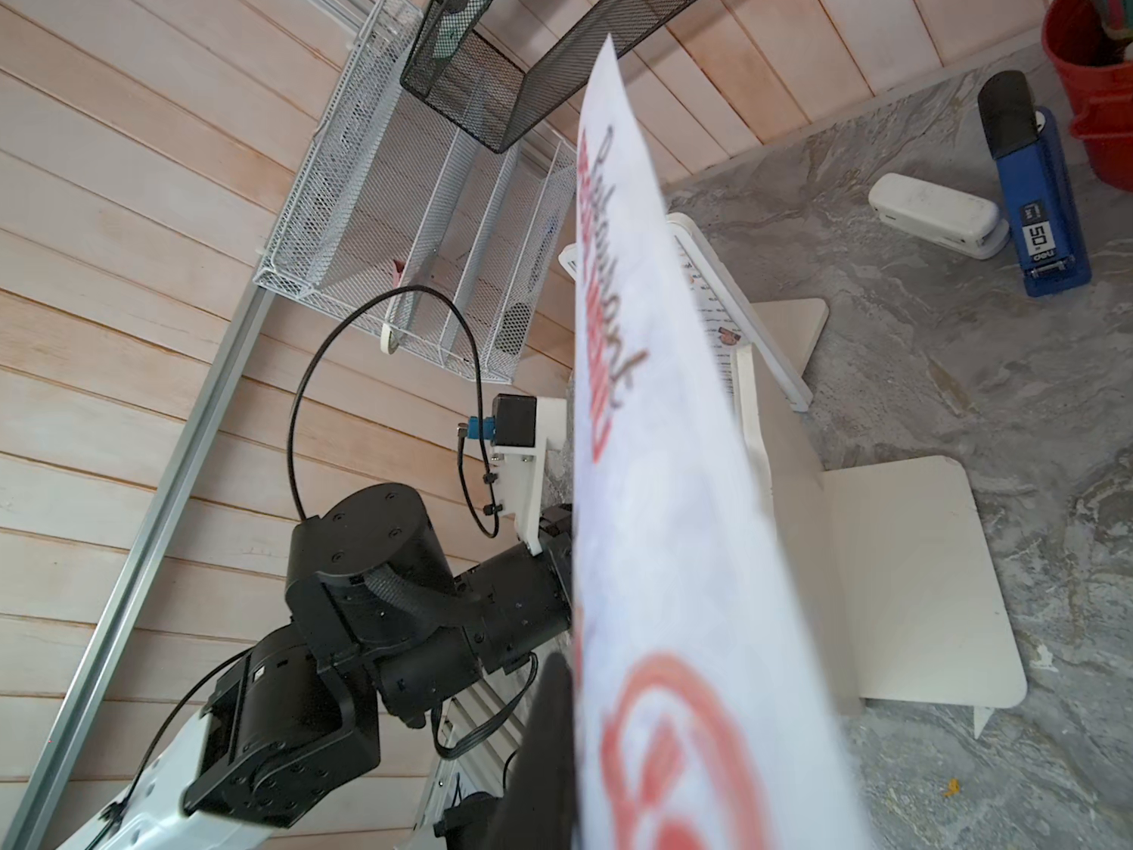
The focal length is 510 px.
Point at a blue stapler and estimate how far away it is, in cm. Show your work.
Pixel: (1021, 129)
Edge pixels: (1005, 71), (1062, 291)
Size in pixels = sqrt((1062 - 1005)**2 + (291 - 71)**2) = 227 px
Real size ~ 15.2 cm
Distance from the camera = focal length * real size / size in pixels = 510 * 15.2 / 227 = 34.1 cm
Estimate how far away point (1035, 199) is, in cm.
34.2
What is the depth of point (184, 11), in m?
0.567
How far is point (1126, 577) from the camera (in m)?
0.284
